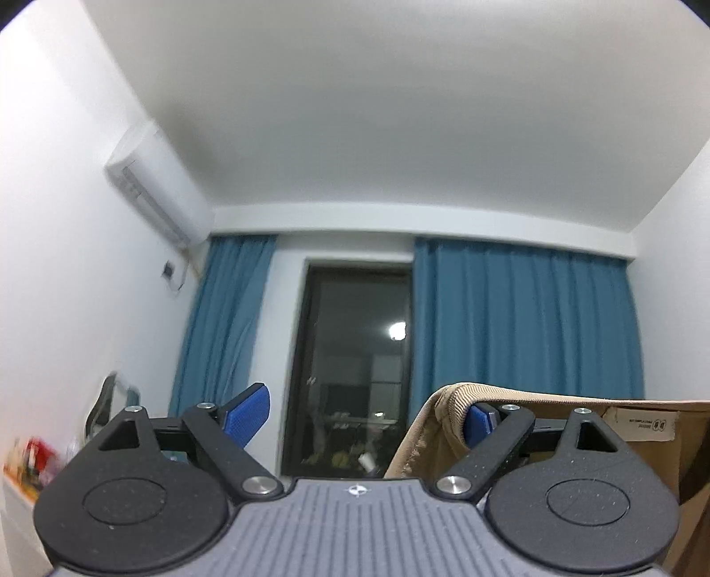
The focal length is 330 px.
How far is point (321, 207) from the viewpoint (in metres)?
2.065

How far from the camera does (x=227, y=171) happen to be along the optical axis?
5.929 ft

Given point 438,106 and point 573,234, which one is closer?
point 438,106

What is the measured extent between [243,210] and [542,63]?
6.614 ft

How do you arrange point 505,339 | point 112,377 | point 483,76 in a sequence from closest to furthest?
point 483,76
point 112,377
point 505,339

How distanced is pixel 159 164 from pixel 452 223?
1.715 metres

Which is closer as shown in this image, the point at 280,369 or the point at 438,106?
the point at 438,106

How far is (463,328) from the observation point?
5.950ft

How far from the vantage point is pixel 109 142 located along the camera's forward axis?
1.112 meters

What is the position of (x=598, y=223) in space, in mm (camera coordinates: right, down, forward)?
(1681, -604, 1797)

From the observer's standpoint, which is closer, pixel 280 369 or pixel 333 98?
pixel 333 98

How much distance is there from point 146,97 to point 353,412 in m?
2.208

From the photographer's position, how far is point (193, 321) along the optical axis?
6.629 ft

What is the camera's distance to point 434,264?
1.992 m

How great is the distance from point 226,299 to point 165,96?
1343 millimetres

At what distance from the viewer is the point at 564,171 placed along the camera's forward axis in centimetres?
149.8

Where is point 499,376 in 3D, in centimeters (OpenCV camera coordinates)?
(79.0, 37.2, 169.8)

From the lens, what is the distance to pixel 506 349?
1.750m

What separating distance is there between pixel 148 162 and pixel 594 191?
249.5 centimetres

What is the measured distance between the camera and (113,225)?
127.7cm

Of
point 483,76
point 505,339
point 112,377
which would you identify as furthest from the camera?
point 505,339

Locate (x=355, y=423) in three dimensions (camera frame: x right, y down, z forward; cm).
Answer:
(-2.0, 68.9, 192.7)

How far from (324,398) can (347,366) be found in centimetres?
25.0
